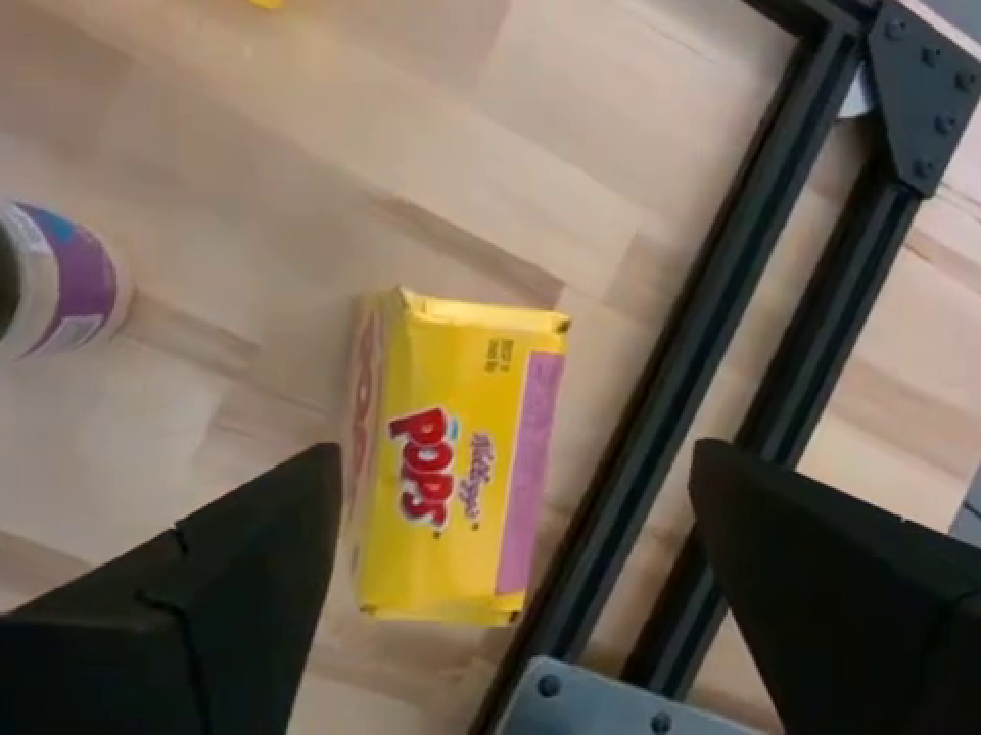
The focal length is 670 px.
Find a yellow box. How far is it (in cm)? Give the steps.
Pixel: (458, 364)
Opposite edges: (419, 619), (466, 302)
Size in pixels = √((466 − 419)² + (619 − 302)²) = 320 px
Physical size ≈ 6.9 cm
Distance from the camera = focal length × physical size / size in pixels = 670 × 6.9 / 320 = 14.4 cm
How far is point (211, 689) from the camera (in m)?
0.064
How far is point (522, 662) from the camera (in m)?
0.276
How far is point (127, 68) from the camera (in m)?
0.235
